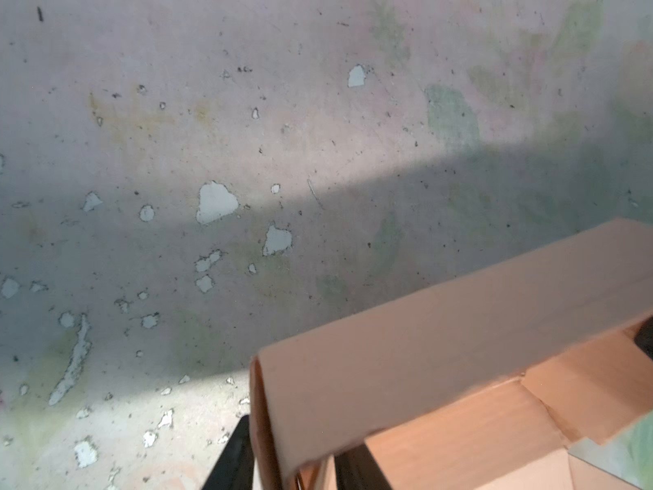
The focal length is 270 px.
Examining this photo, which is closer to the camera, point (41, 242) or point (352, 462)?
point (352, 462)

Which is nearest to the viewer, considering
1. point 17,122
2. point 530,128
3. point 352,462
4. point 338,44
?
point 352,462

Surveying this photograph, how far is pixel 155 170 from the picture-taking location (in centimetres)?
12.5

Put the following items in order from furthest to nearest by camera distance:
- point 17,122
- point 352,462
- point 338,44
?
point 338,44, point 17,122, point 352,462

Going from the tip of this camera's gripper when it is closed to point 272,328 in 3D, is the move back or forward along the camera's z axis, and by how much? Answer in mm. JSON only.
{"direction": "forward", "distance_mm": 53}

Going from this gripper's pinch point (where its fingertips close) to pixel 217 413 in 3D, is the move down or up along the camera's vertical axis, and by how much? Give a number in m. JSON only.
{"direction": "down", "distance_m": 0.023}

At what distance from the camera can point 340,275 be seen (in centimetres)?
15.6

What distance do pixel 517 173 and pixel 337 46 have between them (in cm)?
13.7

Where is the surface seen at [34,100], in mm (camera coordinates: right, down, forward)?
(-127, -59, 109)

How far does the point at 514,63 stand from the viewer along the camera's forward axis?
0.200 meters

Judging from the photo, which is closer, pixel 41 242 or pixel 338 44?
pixel 41 242

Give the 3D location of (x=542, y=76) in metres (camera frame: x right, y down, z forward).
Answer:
(0.138, -0.101, 0.207)

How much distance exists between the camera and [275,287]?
0.143m

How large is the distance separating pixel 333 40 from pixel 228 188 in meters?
0.095

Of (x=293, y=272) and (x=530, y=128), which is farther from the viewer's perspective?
(x=530, y=128)

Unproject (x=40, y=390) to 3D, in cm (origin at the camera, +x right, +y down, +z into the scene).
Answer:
(-13.0, 6.1, 10.5)

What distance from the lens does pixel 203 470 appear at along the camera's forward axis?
127 millimetres

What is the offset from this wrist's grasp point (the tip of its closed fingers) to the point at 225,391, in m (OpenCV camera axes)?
(-0.040, 0.013, 0.043)

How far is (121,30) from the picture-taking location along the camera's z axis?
12.3 centimetres

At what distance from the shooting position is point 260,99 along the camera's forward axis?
0.470ft

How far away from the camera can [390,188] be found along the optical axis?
168 millimetres

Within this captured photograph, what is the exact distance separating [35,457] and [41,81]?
0.158 meters

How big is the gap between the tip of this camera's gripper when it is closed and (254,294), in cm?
6.6

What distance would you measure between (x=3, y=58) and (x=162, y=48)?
0.208 feet

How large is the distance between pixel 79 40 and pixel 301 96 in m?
0.102

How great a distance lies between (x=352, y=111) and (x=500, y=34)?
0.369 feet

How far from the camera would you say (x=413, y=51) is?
175 mm
